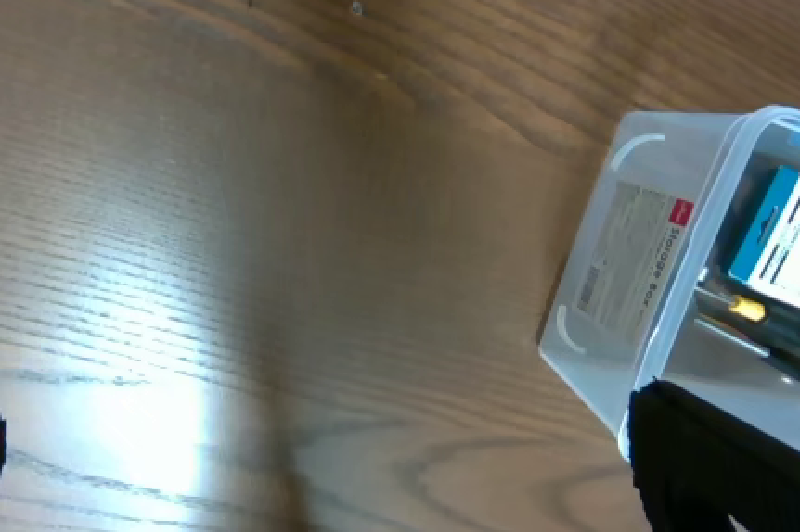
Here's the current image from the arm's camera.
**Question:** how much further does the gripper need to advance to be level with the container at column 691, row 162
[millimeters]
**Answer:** Approx. 203 millimeters.

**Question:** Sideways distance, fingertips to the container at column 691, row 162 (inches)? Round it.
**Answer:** Close to 7 inches right.

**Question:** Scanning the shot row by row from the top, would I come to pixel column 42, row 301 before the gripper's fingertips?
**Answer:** Yes.

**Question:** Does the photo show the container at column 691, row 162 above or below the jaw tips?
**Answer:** The container at column 691, row 162 appears above the jaw tips in the photo.

